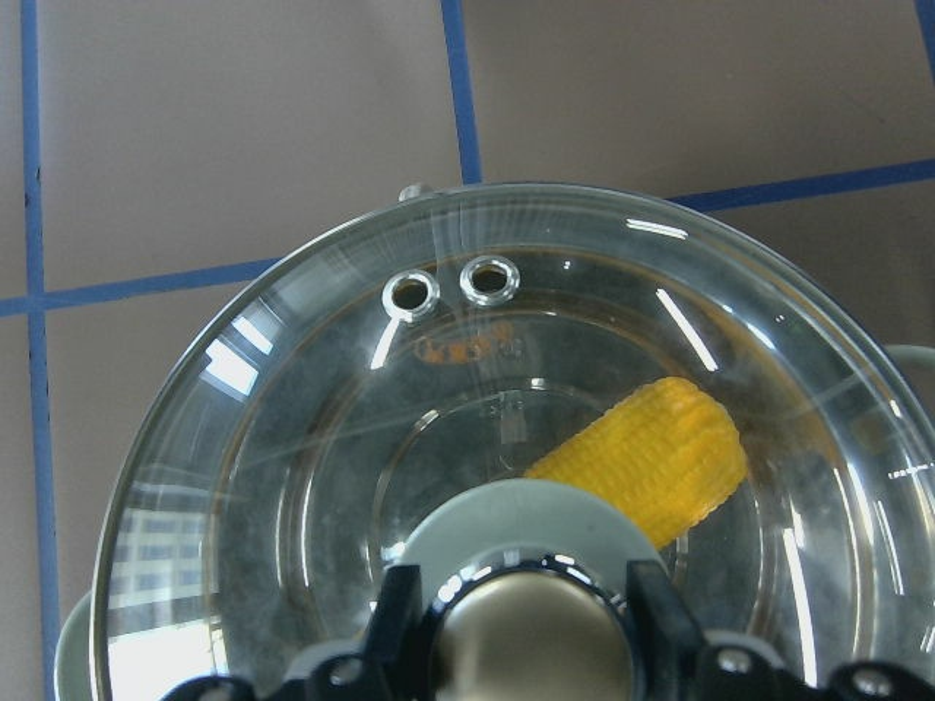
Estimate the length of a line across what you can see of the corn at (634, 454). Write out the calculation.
Physical size ≈ 4.8 cm
Edges: (605, 414), (687, 528)
Apparent size = sqrt((687 - 605)^2 + (528 - 414)^2) = 140 px
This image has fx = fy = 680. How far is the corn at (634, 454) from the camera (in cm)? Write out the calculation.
Distance = focal length * physical size / apparent size = 680 * 4.8 / 140 = 23.3 cm
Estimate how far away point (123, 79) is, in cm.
37.3
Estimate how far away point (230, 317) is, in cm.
20.9
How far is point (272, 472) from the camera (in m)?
0.230
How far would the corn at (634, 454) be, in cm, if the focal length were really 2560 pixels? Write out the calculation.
Distance = focal length * physical size / apparent size = 2560 * 4.8 / 140 = 87.8 cm
